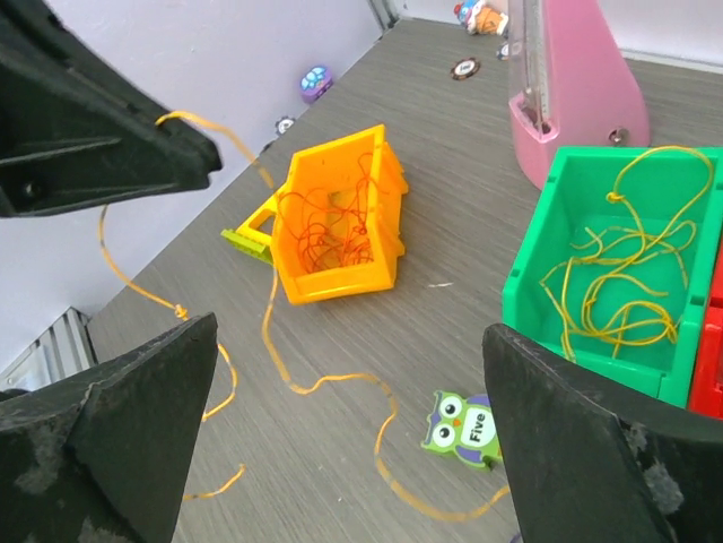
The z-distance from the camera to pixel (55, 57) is 18 centimeters.
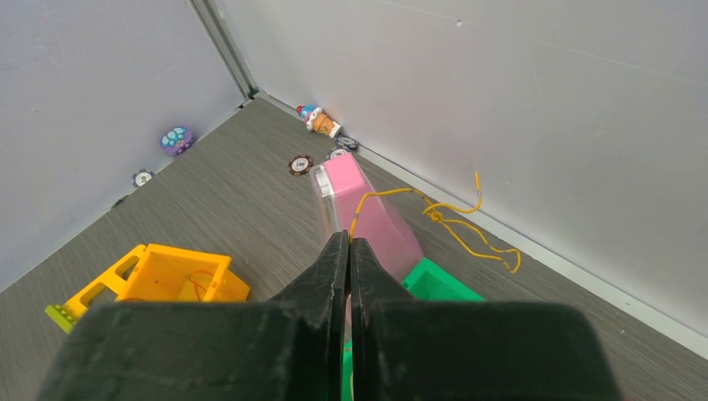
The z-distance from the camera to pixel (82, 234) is 58 centimeters.
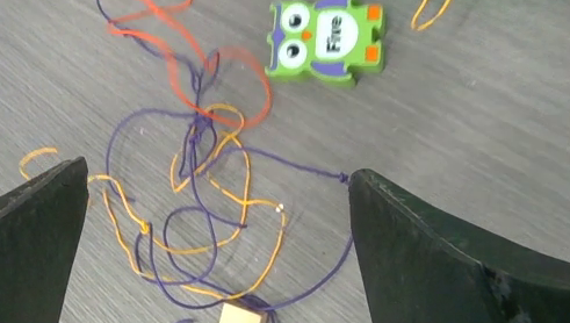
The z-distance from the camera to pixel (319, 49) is 30 centimeters.
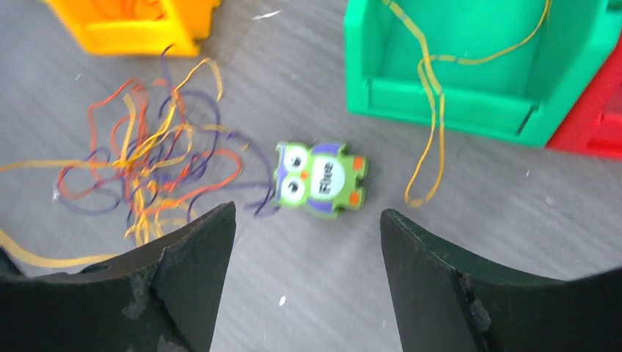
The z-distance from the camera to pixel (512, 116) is 18 centimeters.
